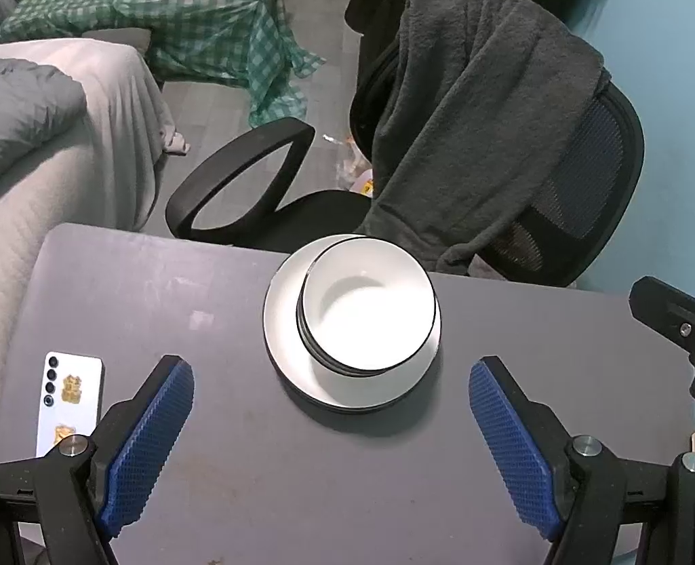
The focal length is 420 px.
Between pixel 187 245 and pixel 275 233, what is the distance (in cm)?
27.9

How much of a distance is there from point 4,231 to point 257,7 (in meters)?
0.97

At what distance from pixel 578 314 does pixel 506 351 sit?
0.451 feet

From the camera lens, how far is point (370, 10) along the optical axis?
1.09 metres

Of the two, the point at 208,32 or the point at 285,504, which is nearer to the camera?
the point at 285,504

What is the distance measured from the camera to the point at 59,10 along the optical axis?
91.3 cm

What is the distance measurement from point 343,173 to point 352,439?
3.476ft

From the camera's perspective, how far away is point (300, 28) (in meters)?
1.62

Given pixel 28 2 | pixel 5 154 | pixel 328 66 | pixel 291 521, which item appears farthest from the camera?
pixel 328 66

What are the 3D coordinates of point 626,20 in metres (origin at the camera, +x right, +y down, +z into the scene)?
(0.608, -0.539, 0.612)

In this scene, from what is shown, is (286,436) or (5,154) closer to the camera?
(286,436)

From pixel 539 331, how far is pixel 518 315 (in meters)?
0.04

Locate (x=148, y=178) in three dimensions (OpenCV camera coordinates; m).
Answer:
(-0.596, -0.306, 1.122)

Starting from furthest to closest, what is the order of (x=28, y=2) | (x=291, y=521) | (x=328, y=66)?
(x=328, y=66) → (x=28, y=2) → (x=291, y=521)

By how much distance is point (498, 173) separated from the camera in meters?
0.54

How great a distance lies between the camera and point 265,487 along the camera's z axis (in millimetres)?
372

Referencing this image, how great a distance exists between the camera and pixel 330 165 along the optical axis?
4.372 feet

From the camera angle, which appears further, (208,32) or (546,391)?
(208,32)

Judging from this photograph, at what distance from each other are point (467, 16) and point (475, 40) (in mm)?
37

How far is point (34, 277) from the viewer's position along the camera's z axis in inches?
15.66

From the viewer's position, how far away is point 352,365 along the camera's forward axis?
35.9 centimetres

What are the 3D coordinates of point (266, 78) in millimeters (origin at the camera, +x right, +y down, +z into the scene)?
(-274, -693, 1285)

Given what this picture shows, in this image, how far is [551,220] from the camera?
0.53 m
